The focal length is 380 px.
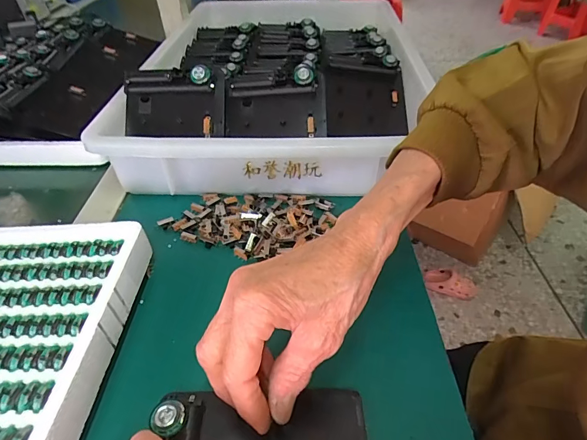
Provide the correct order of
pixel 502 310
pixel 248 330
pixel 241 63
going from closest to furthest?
pixel 248 330 → pixel 241 63 → pixel 502 310

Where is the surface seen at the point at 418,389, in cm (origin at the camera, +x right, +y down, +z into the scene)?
(8.5, 11.5, 26.0)

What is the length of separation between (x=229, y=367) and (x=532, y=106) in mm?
262

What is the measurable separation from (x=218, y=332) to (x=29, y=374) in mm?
130

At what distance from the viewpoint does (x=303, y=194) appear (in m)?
0.419

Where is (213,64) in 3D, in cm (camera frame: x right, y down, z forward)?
(-12.7, -24.7, 60.9)

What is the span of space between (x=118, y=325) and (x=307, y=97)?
0.296 metres

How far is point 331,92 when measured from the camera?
510 mm

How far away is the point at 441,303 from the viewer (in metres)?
1.214

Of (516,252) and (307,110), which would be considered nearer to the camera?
(307,110)

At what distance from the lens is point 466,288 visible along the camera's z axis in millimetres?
1234

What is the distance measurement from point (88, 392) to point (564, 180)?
0.378 metres

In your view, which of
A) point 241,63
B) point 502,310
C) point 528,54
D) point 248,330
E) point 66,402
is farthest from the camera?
point 502,310

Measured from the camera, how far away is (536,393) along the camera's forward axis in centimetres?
32.1

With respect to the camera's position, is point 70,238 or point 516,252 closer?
point 70,238

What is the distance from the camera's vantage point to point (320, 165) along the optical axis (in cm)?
38.7

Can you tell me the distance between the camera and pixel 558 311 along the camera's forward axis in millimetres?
1184

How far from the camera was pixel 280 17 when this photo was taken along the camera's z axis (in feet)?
2.628

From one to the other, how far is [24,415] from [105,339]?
58 millimetres

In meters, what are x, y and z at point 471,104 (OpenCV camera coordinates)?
(0.121, -0.079, 0.263)

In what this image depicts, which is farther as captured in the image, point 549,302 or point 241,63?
point 549,302

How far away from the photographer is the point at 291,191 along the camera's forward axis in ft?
1.374

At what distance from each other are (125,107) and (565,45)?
412mm
